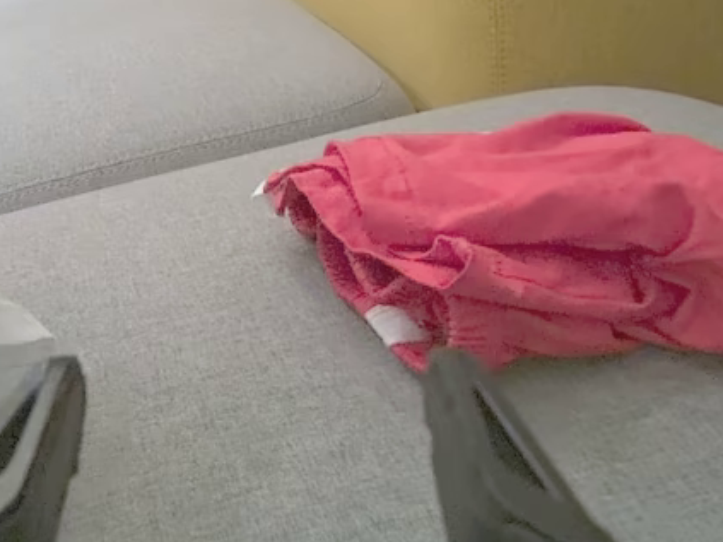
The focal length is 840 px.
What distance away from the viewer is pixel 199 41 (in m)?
0.783

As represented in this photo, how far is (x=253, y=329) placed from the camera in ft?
0.992

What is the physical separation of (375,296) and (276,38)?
573 millimetres

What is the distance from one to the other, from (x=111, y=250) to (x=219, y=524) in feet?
0.603

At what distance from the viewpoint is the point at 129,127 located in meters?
0.639

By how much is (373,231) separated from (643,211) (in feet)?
0.253

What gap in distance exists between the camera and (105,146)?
62.5cm

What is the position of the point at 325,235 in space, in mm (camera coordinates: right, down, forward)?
(-14, -13, 318)

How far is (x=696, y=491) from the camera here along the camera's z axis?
0.230 meters

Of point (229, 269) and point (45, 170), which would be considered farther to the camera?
point (45, 170)

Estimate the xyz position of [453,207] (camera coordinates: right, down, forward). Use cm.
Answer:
(2.7, -1.9, 26.7)

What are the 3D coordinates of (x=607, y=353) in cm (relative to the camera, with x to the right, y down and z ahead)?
(7.4, 2.5, 26.8)

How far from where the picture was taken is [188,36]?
0.797 m

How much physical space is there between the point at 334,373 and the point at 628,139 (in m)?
0.142

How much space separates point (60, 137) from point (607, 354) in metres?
0.494

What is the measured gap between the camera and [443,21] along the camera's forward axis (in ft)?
2.227

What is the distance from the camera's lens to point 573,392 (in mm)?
263

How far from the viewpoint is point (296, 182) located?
292mm

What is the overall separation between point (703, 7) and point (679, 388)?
1.572ft
